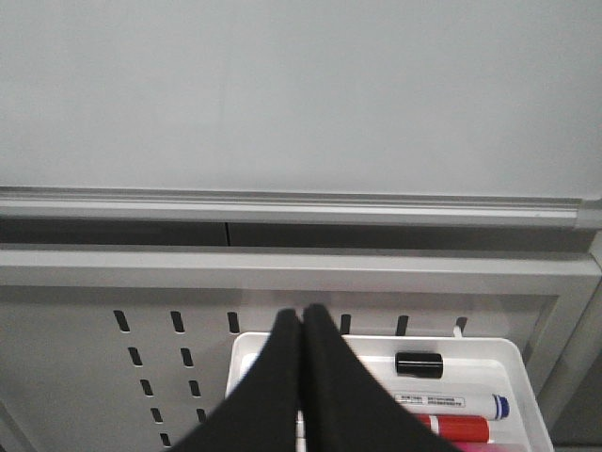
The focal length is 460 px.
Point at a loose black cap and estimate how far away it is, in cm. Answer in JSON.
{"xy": [420, 363], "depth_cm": 32.3}
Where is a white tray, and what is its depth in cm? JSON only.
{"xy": [522, 378], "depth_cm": 31.2}
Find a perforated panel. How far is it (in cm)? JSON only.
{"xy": [95, 340], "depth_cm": 34.8}
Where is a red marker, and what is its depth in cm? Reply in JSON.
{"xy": [461, 428], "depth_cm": 29.0}
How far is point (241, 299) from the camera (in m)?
0.320
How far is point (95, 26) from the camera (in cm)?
20.1
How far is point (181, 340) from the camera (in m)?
0.345
